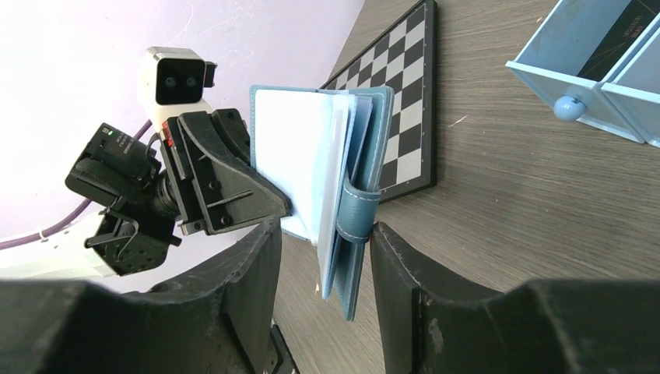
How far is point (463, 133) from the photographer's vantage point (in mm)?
364

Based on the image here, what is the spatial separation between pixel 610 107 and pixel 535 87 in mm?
64

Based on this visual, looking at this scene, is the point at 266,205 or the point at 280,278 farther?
the point at 280,278

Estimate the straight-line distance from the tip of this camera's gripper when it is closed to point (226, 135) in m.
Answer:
0.164

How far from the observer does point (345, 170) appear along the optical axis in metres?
0.142

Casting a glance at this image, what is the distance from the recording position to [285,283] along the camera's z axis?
1.872 ft

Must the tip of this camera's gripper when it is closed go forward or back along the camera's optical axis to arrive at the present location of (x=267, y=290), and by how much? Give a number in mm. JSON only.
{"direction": "back", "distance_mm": 39}

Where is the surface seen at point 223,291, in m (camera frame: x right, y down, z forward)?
(-0.023, 0.022, 0.070)

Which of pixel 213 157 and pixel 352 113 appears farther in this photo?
pixel 213 157

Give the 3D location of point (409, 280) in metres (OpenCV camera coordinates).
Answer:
(0.018, 0.022, 0.079)

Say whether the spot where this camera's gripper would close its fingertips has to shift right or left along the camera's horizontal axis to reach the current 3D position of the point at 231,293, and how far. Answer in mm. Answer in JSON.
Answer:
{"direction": "left", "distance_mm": 19}

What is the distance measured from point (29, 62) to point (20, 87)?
4.6cm

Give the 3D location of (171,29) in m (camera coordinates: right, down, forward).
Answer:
(-0.317, -0.312, 0.659)

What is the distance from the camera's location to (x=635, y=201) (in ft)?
0.722

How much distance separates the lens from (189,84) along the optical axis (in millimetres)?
285

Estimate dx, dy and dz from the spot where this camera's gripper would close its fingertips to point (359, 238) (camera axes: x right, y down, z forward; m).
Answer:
(0.015, 0.004, -0.009)

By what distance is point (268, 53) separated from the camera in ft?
2.451

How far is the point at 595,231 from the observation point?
0.232 metres

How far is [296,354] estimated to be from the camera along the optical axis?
1.547 ft

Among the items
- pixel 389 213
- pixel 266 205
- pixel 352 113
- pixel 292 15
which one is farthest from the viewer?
pixel 292 15

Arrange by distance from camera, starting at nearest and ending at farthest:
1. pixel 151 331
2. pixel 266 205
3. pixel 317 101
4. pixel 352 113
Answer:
pixel 151 331
pixel 352 113
pixel 317 101
pixel 266 205

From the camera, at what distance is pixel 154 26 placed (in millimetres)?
645

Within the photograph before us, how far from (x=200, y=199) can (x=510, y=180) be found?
26.7cm

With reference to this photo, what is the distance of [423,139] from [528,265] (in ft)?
0.571

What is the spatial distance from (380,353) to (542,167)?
236 mm

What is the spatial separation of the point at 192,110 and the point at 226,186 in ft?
0.264

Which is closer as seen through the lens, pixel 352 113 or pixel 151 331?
pixel 151 331
